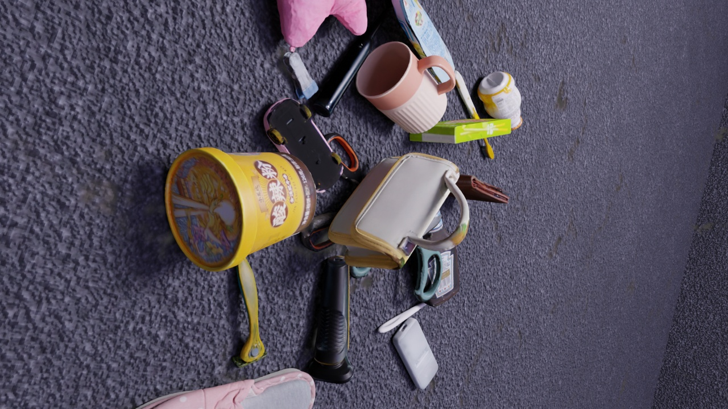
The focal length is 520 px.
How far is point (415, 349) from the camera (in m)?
0.86
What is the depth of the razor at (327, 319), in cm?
70.0
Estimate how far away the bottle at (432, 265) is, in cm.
82.6
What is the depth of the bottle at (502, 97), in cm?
90.5
